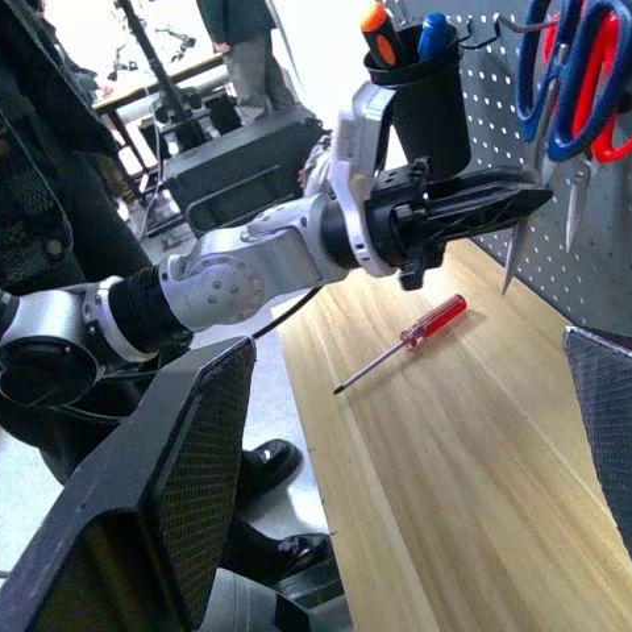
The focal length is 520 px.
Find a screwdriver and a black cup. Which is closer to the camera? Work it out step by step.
Screwdriver: pixel (453, 308), depth ≈ 56.8 cm
Black cup: pixel (429, 117), depth ≈ 43.3 cm
Depths: 43.3 < 56.8
Closer: black cup
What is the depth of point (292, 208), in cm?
36.4
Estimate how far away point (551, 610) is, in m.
0.322
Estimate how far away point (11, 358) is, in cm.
34.8
